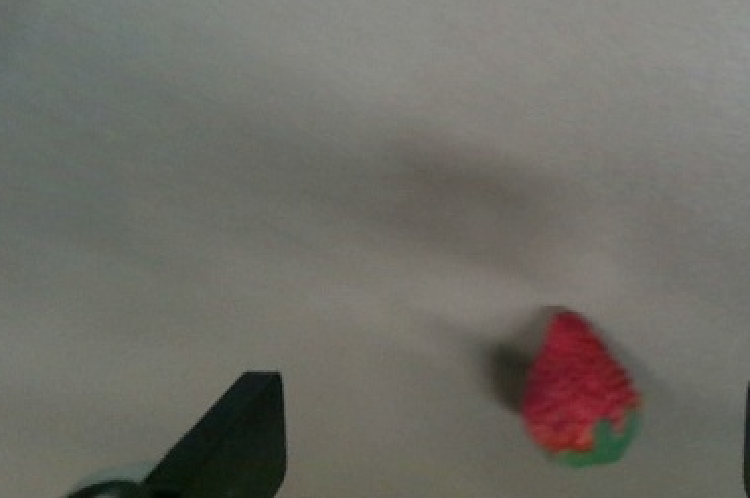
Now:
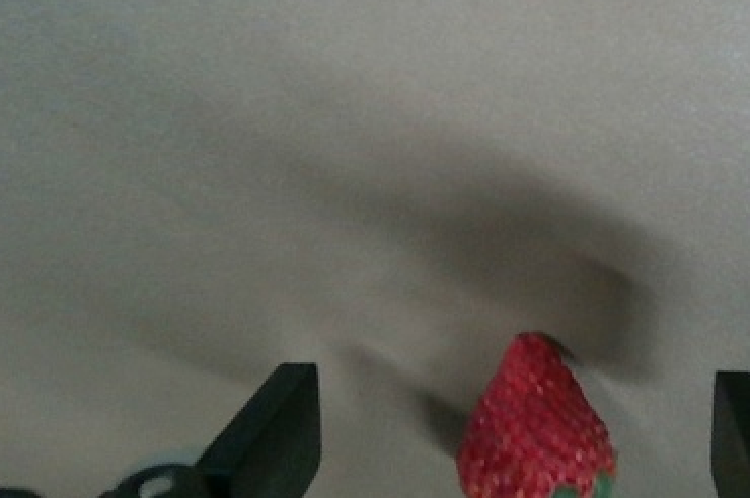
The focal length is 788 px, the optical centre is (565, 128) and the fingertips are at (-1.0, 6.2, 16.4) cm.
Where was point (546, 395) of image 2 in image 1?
[582, 355]
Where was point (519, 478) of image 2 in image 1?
[567, 416]
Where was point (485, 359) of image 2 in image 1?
[517, 322]
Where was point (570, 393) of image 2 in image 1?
[600, 352]
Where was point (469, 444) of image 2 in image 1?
[524, 394]
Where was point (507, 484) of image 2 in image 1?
[558, 421]
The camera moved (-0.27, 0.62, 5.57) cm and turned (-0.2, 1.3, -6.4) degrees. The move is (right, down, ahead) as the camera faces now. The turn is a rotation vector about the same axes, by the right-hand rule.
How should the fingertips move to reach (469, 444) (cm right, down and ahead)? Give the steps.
Same point in image 1: (524, 394)
Lens distortion: small
Without the rotation = (524, 394) rotated by (0.2, -1.3, 6.4) degrees = (477, 384)
Shift in y = 384 - 444 = -60 px
Pixels from centre = 384 - 128 = 256 px
Depth = (focal length · move down - pixels from centre · move ahead) / shift = (788 · 0.62 - 256 · 5.57) / (-60) = (488.56 - 1425.92) / (-60) = -937.36 / (-60) = 15.6 cm
Right of the camera = (x - centre x) · depth / focal length = (469 - 565) · 15.6 / 788 = -1.9 cm
Down from the camera = (y - centre y) · depth / focal length = (444 - 128) · 15.6 / 788 = 6.3 cm
From the fingertips = (right, down, depth) - fingertips = (-1.9, 6.3, 15.6) - (-1.0, 6.2, 16.4) = (-0.9, 0.1, -0.8) cm
Is that point where the fingertips would close? yes
